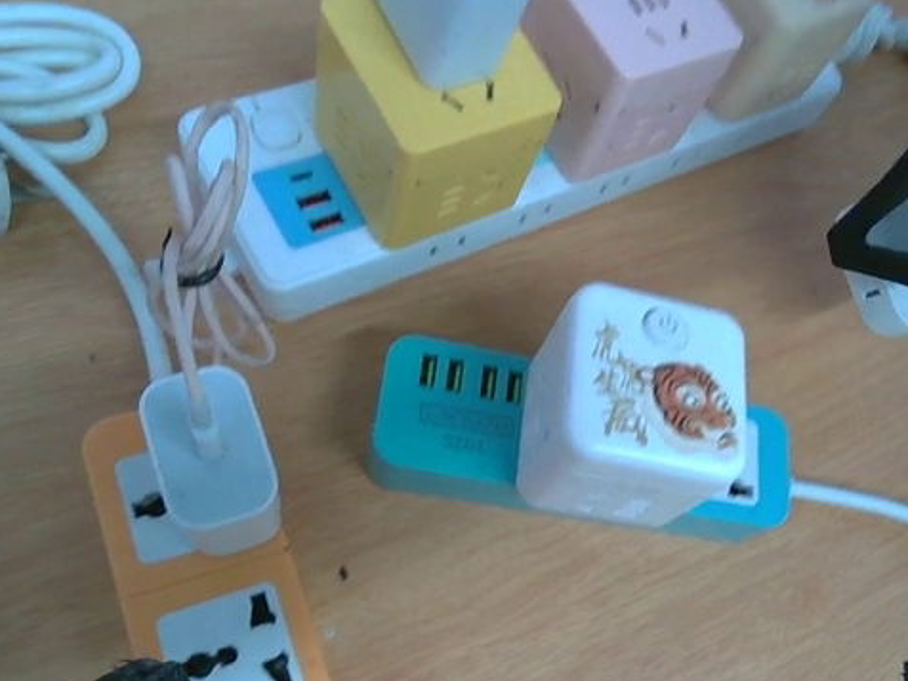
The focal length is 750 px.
> Taking horizontal pixel position as a number rising toward the right, does the yellow cube at column 430, row 161 score lower than the pink cube at column 638, row 61?
yes
> A crop window is centered on the yellow cube at column 430, row 161. To re-center it on the pink cube at column 638, row 61, which way should it slide, right or left?
right
> If a spotlight crossed the photo starting at the right edge, would it light the block at column 632, row 420 before or after lighting the centre?
before
